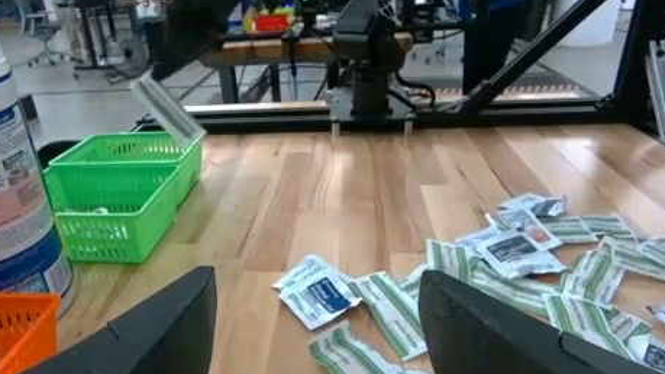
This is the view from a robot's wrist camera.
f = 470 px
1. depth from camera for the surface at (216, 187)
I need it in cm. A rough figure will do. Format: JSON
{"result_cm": 57}
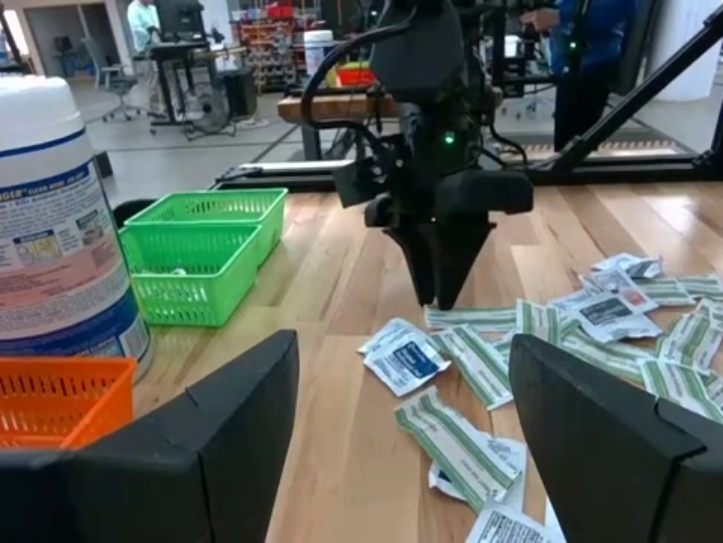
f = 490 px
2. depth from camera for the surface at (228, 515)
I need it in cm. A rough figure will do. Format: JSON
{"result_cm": 6}
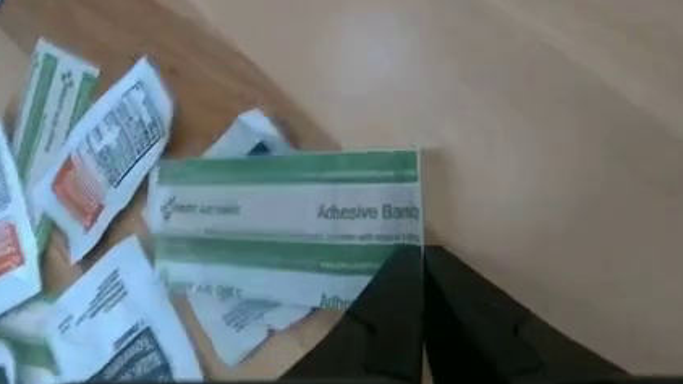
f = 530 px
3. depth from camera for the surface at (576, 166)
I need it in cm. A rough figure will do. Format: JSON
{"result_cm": 10}
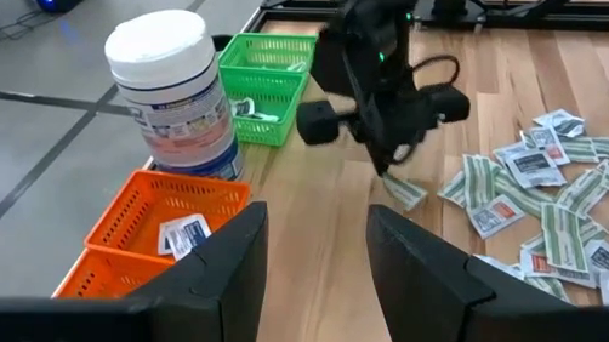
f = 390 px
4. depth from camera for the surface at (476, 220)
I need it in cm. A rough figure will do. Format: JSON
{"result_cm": 46}
